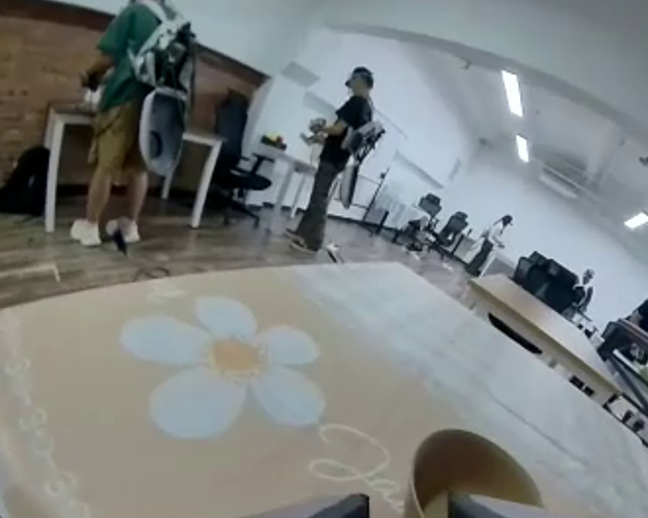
Operator: Okay, the spot at (x=158, y=344) versus the spot at (x=305, y=97): which one's closer to the camera? Answer in a sentence.
Robot: Between the spot at (x=158, y=344) and the spot at (x=305, y=97), the one that comes first in depth is the spot at (x=158, y=344).
Operator: How far is the spot at (x=209, y=407) away from the spot at (x=305, y=97), in meters? Answer in a sentence.
Robot: The spot at (x=209, y=407) and the spot at (x=305, y=97) are 3.735 m apart.
Operator: Is distance camera to the spot at (x=189, y=446) smaller than 0.074 m? True or false?
Robot: false
Operator: depth from camera for the spot at (x=209, y=407)
I need it in meters. Answer in a sentence.
Robot: The depth of the spot at (x=209, y=407) is 0.194 m.
Operator: How far does the camera sit from the spot at (x=599, y=210), in meters? Answer in a sentence.
Robot: Measured from the camera, the spot at (x=599, y=210) is 3.787 m away.
Operator: Is the spot at (x=425, y=320) less than 0.3 m from the camera? True or false?
Robot: false
Operator: Could you estimate how far the spot at (x=423, y=124) is from the camera, in meters? Answer in a sentence.
Robot: The spot at (x=423, y=124) is at a depth of 4.667 m.
